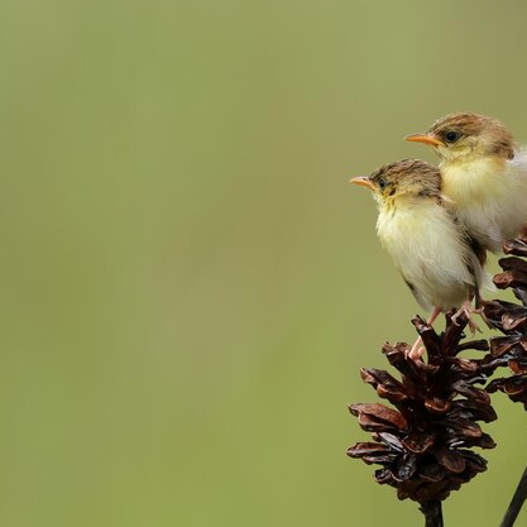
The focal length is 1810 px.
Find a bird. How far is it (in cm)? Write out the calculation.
Position in the image: (425, 240)
Edge pixels: (392, 164), (473, 331)
Span in the image = sqrt((473 - 392)^2 + (331 - 164)^2) = 186 px
Real span: about 6.3 cm
Depth = focal length * real span / span in the image = 1810 * 6.3 / 186 = 61.3 cm
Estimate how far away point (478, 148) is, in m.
0.614
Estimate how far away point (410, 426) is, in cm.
56.1
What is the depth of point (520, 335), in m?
0.552
